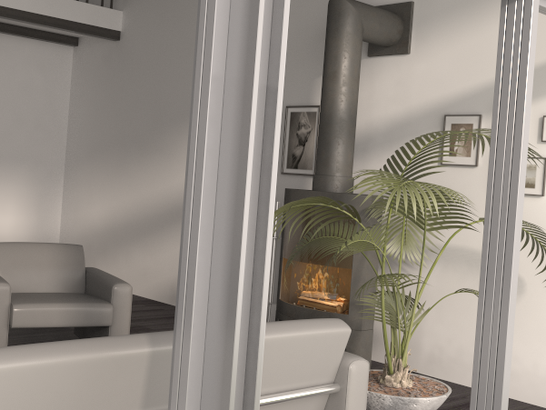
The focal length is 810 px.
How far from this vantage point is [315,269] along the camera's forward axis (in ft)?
19.8

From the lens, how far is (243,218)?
7.56 feet

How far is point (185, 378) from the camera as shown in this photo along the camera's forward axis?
2379mm

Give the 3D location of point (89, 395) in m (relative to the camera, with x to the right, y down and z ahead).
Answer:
(-0.61, 0.63, 2.66)

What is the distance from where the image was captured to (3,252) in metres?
5.56

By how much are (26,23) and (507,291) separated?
6120mm

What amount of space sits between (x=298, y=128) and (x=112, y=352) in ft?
14.0

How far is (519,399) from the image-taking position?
17.2 ft

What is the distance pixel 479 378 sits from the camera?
141 inches

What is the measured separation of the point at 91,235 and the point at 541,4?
6.36 metres

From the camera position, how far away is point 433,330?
18.8 feet

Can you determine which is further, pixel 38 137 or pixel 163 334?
pixel 38 137

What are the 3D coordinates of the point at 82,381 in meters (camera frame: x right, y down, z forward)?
(-0.62, 0.57, 2.61)

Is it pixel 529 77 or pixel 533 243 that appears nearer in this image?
pixel 529 77

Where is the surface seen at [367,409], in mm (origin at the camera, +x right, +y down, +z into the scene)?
(522, 1132, 4511)

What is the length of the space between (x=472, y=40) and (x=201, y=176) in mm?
3722

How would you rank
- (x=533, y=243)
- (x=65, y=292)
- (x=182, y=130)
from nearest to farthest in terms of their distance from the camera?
1. (x=533, y=243)
2. (x=65, y=292)
3. (x=182, y=130)

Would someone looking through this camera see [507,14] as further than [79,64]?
No

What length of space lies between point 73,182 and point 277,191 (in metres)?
3.38

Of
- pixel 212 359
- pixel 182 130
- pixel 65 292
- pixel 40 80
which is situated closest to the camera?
pixel 212 359

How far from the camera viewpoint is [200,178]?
2.36m

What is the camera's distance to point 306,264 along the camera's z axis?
238 inches

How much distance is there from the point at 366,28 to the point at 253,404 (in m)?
3.84
